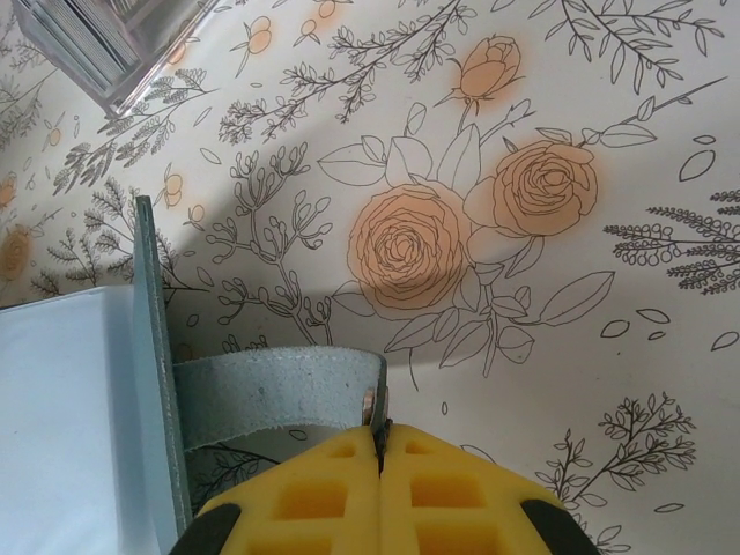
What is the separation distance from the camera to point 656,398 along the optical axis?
10.3 cm

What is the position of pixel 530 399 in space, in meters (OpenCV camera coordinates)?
(0.040, 0.031, 0.115)

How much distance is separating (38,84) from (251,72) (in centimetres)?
15.5

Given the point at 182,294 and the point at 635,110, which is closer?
the point at 635,110

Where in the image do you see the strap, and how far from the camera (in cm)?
(278,393), 13.0 cm

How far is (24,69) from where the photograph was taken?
0.825 feet

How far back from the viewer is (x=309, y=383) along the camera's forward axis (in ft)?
0.41

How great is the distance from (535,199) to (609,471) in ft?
0.23

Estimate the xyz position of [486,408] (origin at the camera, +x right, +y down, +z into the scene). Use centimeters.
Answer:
(3.0, 3.5, 11.9)

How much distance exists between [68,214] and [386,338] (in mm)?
179

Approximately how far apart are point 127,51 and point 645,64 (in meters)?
0.20

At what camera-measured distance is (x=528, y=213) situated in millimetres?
120

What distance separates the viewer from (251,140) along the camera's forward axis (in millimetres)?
168

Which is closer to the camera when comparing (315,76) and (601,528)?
(601,528)

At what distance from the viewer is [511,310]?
119 mm

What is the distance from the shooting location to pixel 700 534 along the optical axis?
9.7 cm

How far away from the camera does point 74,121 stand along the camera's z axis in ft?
0.73

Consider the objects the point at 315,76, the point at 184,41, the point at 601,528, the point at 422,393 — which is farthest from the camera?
the point at 184,41
